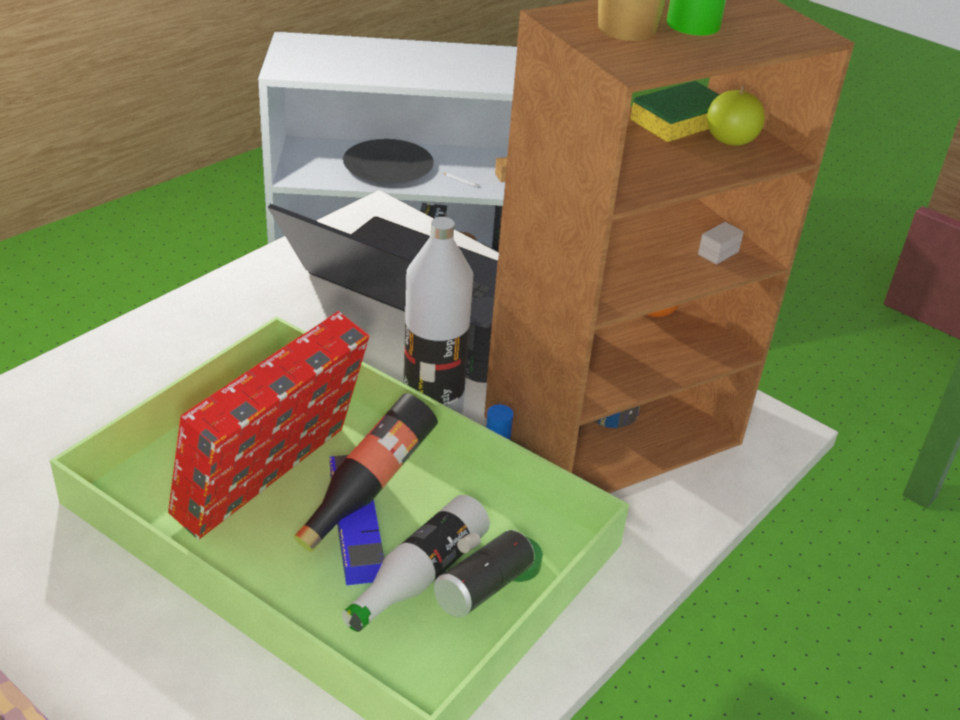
The block at (x=720, y=242) sits 1.44 m from the camera.
The range from the camera to the bottle at (x=419, y=560) is 1.35 m.
Between point (x=917, y=407) and the can at (x=483, y=573), the one that comes first in depth is the can at (x=483, y=573).
The camera depth at point (x=511, y=326) is 1.51 m.
